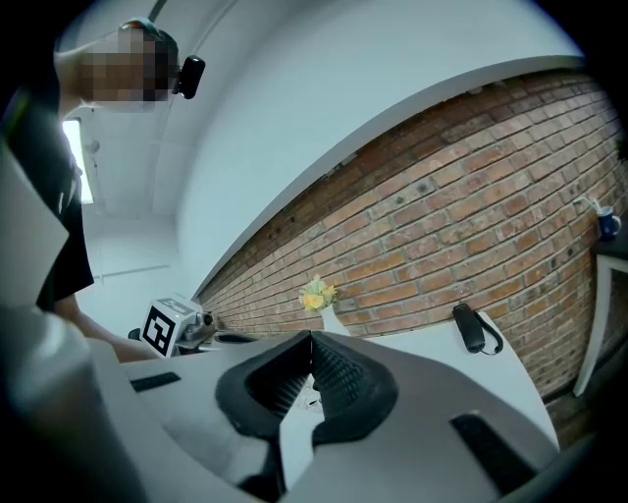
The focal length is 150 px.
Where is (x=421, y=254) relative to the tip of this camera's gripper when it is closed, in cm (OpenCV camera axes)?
(34.8, -4.9, 31.0)

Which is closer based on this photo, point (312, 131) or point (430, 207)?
point (430, 207)

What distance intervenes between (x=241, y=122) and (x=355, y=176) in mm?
807

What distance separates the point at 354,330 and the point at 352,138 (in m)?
0.713

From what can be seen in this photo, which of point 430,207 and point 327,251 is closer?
point 430,207

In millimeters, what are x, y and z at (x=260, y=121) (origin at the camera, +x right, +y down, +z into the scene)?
(-276, -670, 579)

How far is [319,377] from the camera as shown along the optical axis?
0.292ft

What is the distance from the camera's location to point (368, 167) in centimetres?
47.5

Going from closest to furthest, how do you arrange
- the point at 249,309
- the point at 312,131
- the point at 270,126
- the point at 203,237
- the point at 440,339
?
the point at 440,339 < the point at 312,131 < the point at 270,126 < the point at 249,309 < the point at 203,237

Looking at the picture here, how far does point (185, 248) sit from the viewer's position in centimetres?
164.6

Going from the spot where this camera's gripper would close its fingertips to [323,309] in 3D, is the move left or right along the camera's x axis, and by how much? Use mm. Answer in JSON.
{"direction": "right", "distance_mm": 37}

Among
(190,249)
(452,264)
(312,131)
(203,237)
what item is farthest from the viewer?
(190,249)

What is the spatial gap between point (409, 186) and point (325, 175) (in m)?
0.329

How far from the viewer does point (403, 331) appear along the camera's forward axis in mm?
462

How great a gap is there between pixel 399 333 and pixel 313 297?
1.162 ft

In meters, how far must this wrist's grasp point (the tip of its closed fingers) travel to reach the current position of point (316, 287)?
0.409

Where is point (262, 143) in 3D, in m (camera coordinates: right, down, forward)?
(-0.247, -0.516, 0.583)

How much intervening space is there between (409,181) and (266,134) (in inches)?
25.27

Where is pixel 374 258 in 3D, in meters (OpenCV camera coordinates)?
(0.212, 0.018, 0.508)

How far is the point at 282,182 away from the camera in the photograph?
1.754 ft

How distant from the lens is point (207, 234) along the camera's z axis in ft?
3.478

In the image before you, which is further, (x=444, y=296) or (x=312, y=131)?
(x=312, y=131)

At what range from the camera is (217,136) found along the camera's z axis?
87.8cm

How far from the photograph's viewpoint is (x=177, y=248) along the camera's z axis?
2084mm

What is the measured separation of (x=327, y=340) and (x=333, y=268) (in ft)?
1.714

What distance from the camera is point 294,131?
0.474 meters

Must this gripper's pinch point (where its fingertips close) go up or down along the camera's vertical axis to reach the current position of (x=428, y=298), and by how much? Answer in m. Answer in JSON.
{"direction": "down", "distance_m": 0.094}
